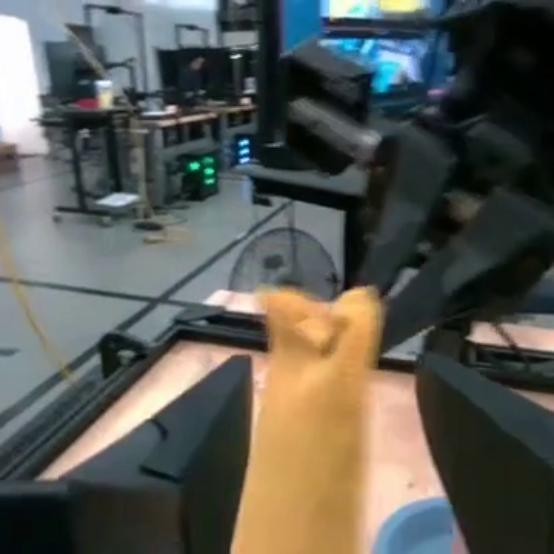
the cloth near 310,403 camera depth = 14.9 cm
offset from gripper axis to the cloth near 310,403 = 0.2 cm left; 3.0 cm down
